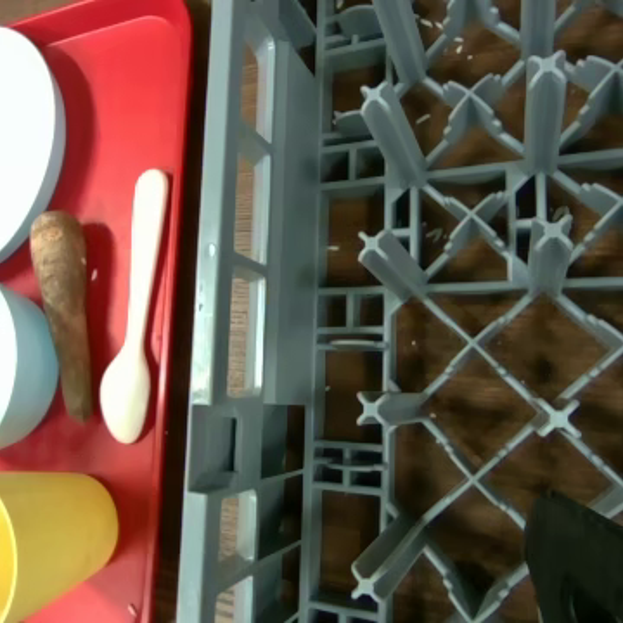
If a hand at the photo's centre reaches for the white plastic spoon at <127, 381>, does it go right or left?
Left.
If the picture were flipped upside down, would the long brown food stick at <57, 231> be below the white plastic spoon at <127, 381>?
Yes.
Is it false that the long brown food stick at <57, 231> sits right of the photo's centre?
Yes.
